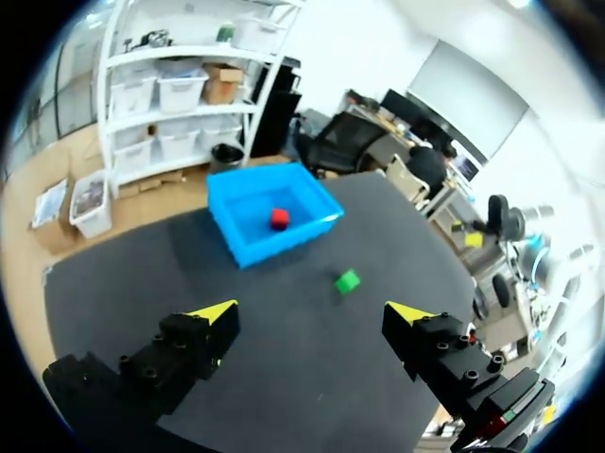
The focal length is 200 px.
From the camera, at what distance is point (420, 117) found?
2.291m

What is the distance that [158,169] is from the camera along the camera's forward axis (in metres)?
1.036

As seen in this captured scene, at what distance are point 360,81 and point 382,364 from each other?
285.3cm

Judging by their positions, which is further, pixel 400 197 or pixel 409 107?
pixel 409 107

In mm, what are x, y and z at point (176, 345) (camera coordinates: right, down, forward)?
(-59, 50, 62)

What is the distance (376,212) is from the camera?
1.990 ft

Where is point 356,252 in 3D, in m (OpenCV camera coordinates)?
(0.107, 0.050, 0.455)

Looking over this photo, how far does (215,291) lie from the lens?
0.889 ft

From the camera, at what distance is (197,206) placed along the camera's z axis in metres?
1.193

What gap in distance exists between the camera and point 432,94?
7.154ft

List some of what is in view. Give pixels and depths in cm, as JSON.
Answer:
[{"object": "green cube", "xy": [347, 279], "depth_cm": 35.7}, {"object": "box", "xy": [248, 245], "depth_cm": 26.9}, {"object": "red cube", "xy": [279, 217], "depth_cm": 38.0}]

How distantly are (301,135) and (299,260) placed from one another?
49.46 inches

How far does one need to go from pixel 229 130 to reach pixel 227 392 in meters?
1.508

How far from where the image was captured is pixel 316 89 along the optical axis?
6.042 feet

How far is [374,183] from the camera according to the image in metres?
0.742

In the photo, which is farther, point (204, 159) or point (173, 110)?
point (204, 159)

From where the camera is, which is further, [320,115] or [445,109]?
[445,109]

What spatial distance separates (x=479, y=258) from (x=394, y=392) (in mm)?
2978
